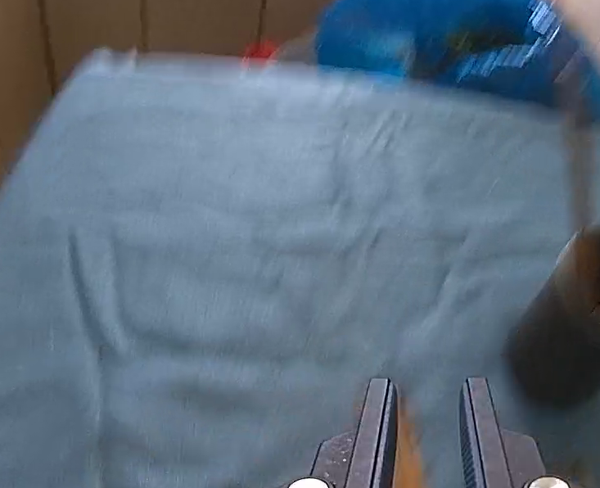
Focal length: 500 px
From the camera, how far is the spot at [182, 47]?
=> About 144.2 centimeters.
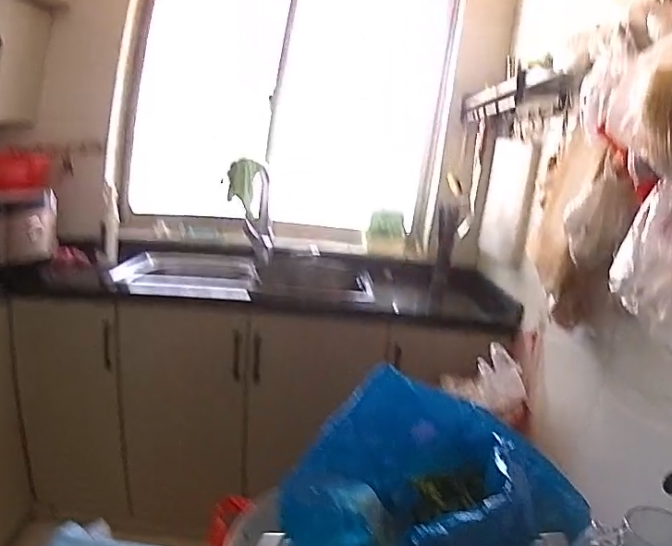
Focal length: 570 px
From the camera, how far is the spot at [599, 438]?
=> About 92.2 centimeters.
